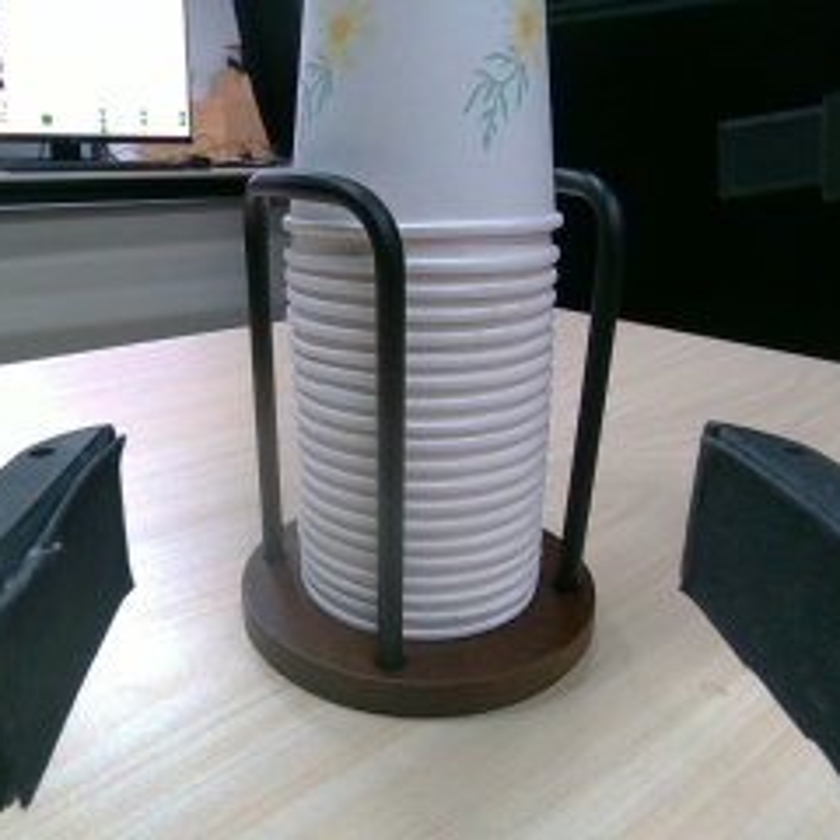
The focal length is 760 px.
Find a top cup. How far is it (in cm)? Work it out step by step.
Pixel: (421, 96)
Opposite edges: (299, 112), (547, 112)
Apparent size = 547 − 299 = 248 px
Physical size ≈ 5.9 cm
Depth = focal length × physical size / apparent size = 760 × 5.9 / 248 = 18.1 cm
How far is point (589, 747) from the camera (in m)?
0.18
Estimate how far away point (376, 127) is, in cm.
16.9
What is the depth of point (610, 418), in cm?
40.7
